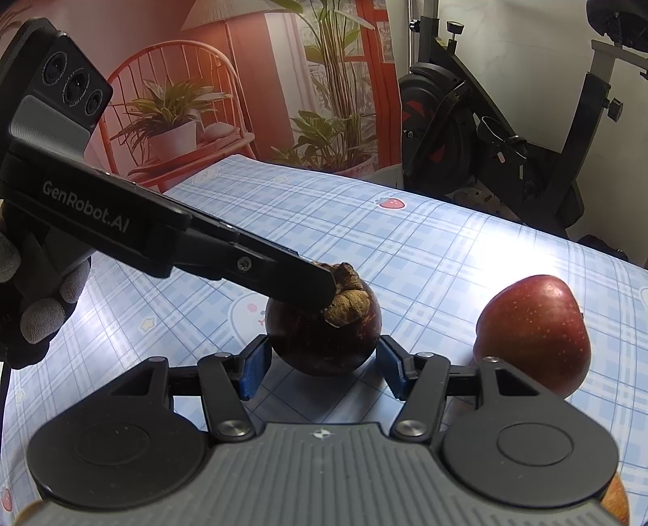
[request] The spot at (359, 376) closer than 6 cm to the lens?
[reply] no
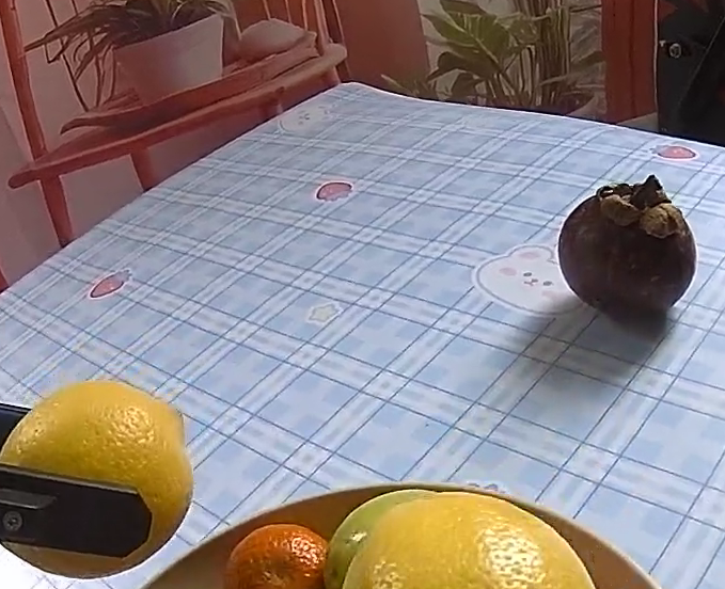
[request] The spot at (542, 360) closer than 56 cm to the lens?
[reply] yes
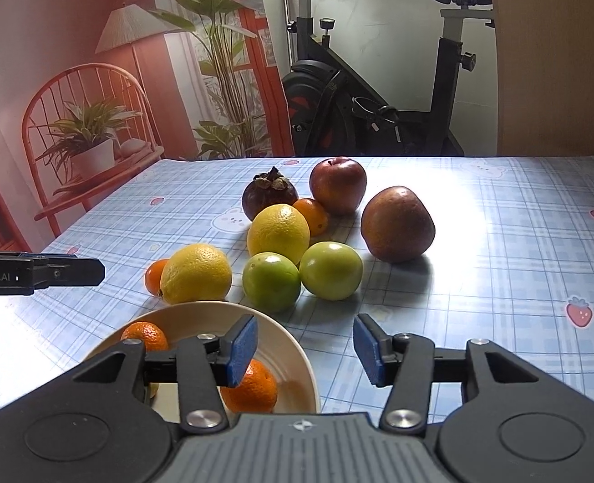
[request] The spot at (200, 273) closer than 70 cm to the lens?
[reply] yes
